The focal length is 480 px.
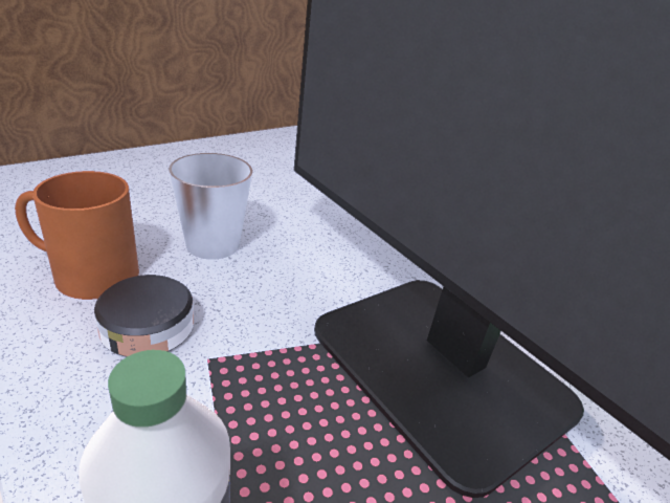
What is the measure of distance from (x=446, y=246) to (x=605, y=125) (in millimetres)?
160

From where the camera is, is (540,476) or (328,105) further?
(328,105)

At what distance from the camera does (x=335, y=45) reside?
0.47 metres

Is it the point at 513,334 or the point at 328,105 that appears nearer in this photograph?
the point at 513,334

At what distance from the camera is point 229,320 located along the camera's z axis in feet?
1.60

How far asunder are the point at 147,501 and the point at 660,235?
0.30 meters

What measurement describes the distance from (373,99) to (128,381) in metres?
0.34

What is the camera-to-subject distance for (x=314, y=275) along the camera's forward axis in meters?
0.57

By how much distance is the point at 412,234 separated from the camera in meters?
0.44

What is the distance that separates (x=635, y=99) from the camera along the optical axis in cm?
26.9

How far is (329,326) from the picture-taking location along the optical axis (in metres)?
0.48

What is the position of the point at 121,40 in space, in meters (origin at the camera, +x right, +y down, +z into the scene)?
(-0.312, -0.309, 0.710)

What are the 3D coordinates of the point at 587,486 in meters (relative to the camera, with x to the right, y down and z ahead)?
(0.197, 0.183, 0.377)

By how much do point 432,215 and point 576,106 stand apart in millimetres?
148

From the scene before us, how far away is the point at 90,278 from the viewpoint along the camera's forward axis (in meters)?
0.47

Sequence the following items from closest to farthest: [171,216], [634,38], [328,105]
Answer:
[634,38] → [328,105] → [171,216]

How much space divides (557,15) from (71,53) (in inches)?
25.53

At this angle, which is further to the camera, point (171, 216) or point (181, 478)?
point (171, 216)

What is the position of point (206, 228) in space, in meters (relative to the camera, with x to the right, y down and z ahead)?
(-0.143, -0.025, 0.538)

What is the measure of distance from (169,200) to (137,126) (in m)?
0.20

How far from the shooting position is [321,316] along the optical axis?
489 mm

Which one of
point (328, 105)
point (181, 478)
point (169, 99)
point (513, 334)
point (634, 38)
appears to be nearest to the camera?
point (181, 478)

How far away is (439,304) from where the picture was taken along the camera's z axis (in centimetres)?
45.2
